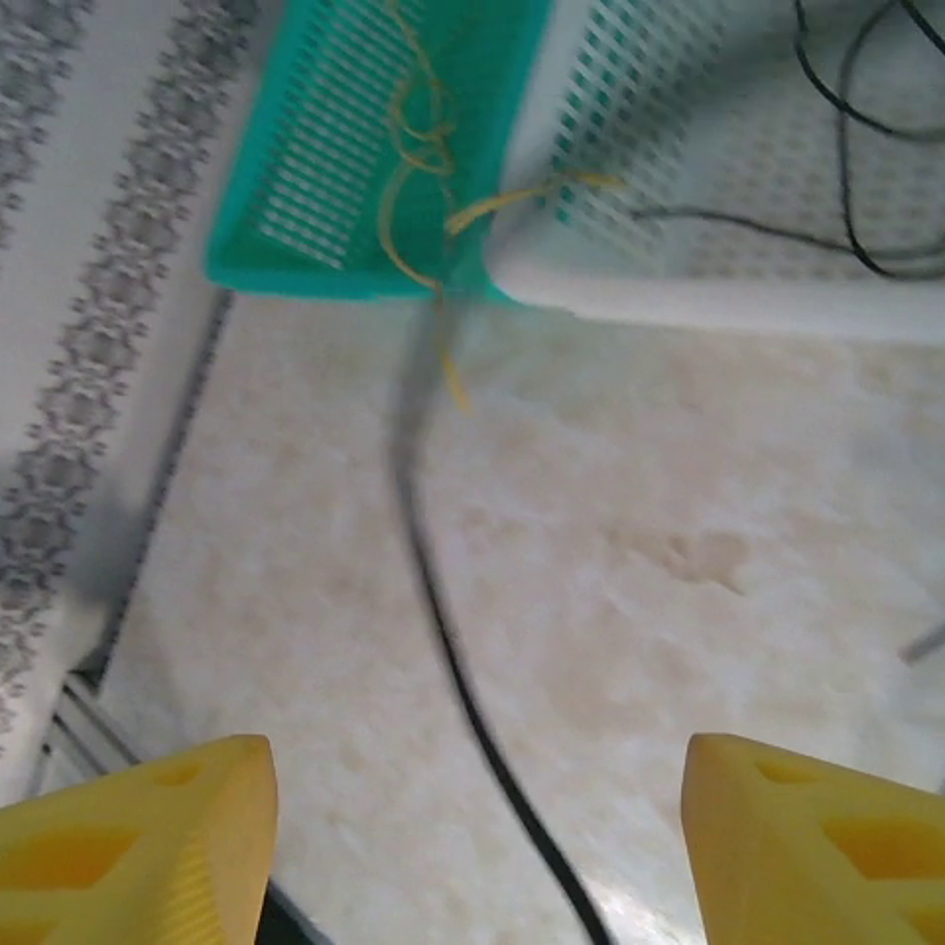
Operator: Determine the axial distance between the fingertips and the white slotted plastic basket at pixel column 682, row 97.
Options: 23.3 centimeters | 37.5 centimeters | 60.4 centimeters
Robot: 37.5 centimeters
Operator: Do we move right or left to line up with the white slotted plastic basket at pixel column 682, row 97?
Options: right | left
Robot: right
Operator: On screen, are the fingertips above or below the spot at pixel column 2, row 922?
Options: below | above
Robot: above
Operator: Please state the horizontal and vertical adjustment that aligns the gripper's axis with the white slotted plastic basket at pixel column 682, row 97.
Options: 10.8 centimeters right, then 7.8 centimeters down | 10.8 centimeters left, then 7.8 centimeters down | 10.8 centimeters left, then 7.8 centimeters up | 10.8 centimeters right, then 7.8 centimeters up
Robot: 10.8 centimeters right, then 7.8 centimeters up
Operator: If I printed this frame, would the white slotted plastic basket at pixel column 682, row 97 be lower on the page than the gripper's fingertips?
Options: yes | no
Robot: no
